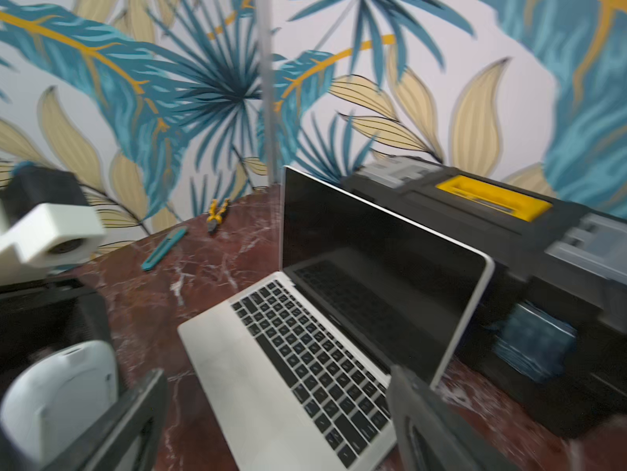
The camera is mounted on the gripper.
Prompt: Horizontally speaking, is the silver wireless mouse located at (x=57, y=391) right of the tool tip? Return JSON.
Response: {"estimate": false}

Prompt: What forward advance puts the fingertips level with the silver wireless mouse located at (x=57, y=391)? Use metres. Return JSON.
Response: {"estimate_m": 0.023}

